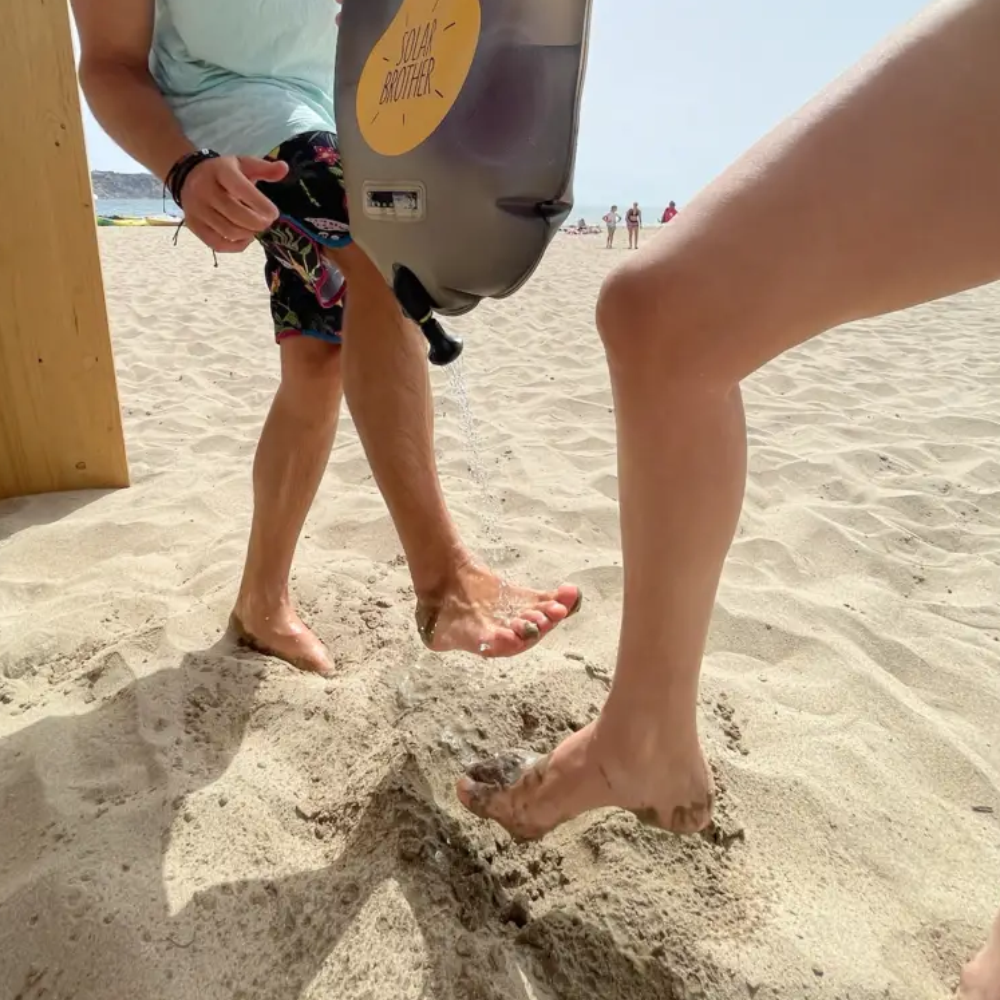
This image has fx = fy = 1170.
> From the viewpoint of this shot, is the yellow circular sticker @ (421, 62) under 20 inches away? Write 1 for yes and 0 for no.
0
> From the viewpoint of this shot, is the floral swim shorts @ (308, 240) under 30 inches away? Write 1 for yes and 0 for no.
0
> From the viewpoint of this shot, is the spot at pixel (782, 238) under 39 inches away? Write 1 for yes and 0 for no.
1
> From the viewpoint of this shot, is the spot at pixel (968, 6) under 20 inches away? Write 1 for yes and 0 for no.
0
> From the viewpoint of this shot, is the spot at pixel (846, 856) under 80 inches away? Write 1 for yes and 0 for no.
1
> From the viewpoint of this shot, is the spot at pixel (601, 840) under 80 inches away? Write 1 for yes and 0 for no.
1
